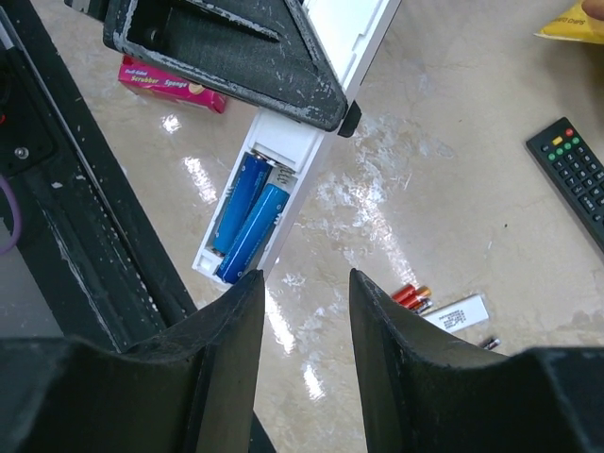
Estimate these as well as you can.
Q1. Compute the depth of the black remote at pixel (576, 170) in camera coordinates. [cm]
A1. 38.3 cm

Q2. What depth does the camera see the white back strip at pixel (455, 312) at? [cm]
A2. 40.6 cm

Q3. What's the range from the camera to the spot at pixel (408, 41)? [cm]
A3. 40.6 cm

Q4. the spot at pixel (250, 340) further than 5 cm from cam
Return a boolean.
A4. true

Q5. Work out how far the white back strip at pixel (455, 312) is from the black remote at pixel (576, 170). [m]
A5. 0.195 m

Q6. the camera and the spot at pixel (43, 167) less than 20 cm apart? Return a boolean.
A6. false

